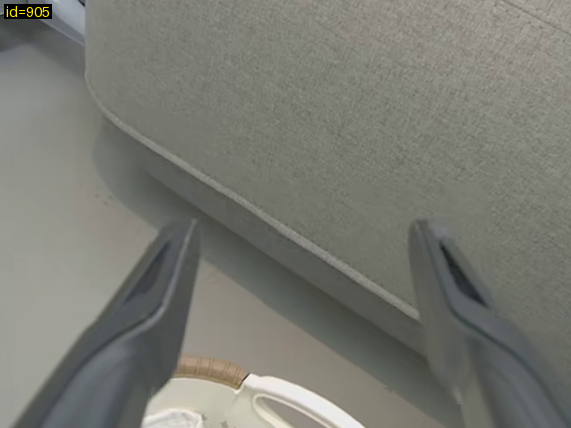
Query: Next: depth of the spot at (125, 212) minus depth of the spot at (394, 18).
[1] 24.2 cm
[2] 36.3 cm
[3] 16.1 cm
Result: [1] 24.2 cm
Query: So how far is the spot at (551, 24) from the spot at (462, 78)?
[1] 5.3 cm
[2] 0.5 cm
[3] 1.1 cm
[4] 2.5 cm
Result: [1] 5.3 cm
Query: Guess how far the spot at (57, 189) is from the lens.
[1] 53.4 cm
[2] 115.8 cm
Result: [1] 53.4 cm
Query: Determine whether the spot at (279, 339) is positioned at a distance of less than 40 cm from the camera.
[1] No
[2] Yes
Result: [1] No
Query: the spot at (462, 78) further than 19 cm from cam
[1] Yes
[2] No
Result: [1] Yes
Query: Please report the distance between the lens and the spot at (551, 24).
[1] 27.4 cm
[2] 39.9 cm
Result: [1] 27.4 cm
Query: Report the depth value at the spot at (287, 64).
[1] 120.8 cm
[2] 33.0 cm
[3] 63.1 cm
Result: [2] 33.0 cm
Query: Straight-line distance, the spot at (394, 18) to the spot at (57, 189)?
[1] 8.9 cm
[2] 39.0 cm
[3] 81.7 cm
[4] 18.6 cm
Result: [2] 39.0 cm
